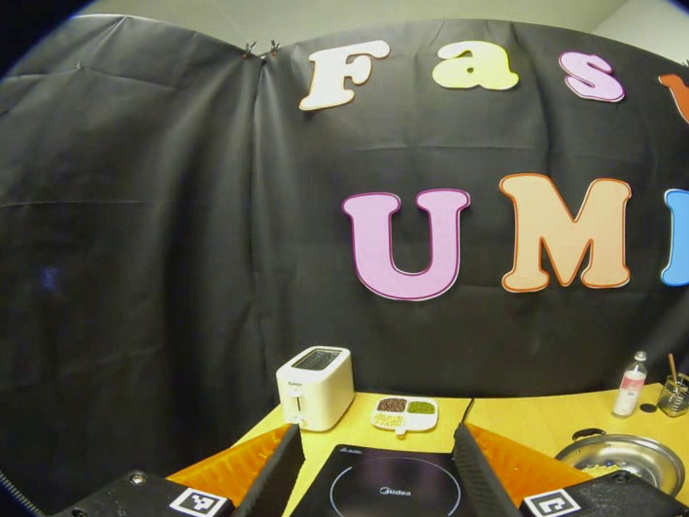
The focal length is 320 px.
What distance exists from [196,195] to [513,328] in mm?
892

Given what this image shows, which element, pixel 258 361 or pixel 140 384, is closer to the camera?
pixel 140 384

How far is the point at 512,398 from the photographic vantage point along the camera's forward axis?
643 millimetres

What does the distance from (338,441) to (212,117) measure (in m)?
1.018

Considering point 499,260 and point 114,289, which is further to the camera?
point 499,260

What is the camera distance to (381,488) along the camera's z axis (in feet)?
1.109

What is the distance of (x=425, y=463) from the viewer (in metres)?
0.391

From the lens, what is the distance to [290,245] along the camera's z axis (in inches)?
33.82

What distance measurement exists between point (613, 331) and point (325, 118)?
3.373ft

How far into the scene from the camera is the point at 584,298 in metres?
0.574

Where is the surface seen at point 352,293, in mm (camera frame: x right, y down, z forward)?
(20, 105, 807)

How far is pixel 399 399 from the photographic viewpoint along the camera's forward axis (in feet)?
2.290

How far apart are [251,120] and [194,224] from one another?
1.465 feet

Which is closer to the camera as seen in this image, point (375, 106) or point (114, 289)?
point (114, 289)

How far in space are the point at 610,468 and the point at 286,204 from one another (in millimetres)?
1035

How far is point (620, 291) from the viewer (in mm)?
537

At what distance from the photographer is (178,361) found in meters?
0.651

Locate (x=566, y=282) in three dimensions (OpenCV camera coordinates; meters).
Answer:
(0.509, 0.049, 0.583)

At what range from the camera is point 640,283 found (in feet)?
1.680

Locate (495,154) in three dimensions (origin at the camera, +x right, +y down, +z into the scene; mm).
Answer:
(348, -295, 642)

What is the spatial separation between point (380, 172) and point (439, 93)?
0.987 ft
